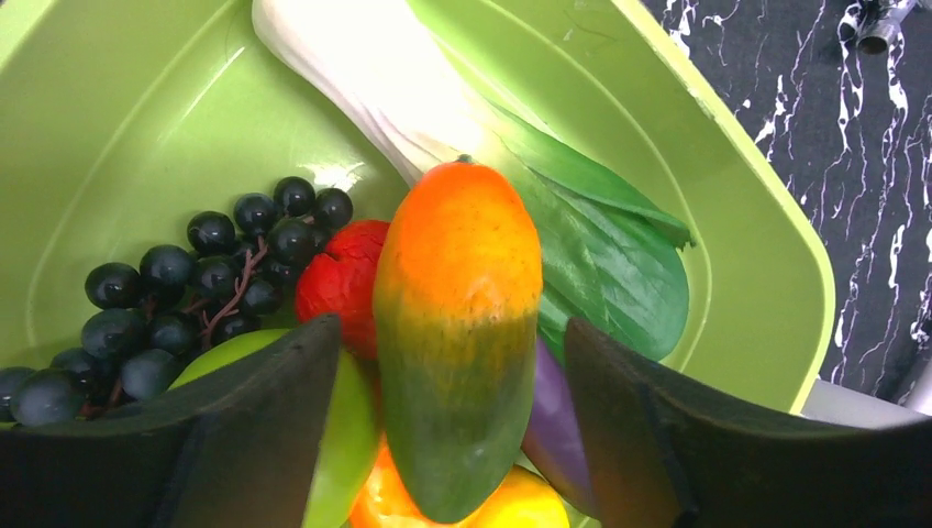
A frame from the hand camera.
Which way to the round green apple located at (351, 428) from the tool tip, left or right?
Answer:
left
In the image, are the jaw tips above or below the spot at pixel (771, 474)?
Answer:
above
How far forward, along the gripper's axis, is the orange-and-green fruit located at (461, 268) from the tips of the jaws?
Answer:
0.3 in
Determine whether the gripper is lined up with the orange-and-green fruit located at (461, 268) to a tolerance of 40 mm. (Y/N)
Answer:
Y
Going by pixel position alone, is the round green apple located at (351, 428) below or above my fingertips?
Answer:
below
